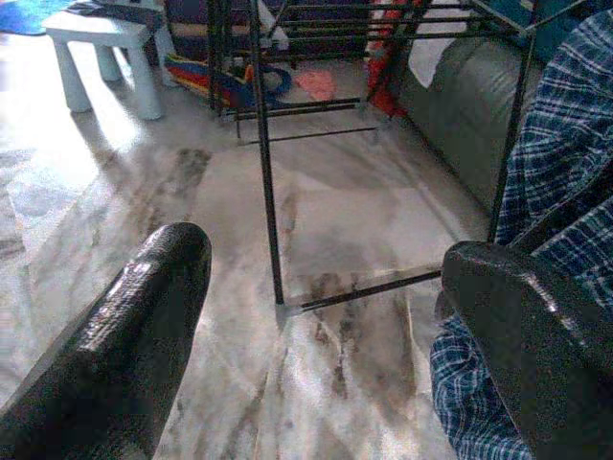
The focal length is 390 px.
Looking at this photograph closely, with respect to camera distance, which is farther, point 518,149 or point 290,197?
point 290,197

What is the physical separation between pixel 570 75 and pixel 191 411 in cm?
75.6

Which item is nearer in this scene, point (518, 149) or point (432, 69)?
point (518, 149)

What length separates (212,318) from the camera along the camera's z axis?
0.850 metres

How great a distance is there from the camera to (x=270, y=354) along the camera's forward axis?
2.652 ft

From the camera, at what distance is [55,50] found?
1.192 m

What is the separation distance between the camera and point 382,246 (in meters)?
1.017

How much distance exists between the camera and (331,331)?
854 mm

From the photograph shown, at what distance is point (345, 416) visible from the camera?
0.740m

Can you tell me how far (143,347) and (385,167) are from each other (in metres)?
1.220

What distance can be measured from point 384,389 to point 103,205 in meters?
0.849

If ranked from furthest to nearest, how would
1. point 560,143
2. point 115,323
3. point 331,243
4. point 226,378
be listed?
point 331,243
point 226,378
point 560,143
point 115,323

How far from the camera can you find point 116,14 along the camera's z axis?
121.2 centimetres

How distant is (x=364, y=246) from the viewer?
101.2cm

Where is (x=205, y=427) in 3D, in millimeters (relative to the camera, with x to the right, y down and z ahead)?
(-193, 365, 709)

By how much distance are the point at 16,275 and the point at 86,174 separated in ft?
1.148

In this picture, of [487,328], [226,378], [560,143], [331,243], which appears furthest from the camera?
[331,243]

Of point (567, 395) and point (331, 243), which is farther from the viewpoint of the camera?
point (331, 243)

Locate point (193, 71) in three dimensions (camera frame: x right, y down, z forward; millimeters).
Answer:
(-362, -488, 1201)

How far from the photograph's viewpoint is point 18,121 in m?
1.258

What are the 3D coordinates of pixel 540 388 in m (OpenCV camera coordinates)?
(0.040, 0.028, 0.067)

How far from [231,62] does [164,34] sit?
0.373 meters

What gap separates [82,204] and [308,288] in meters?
0.655
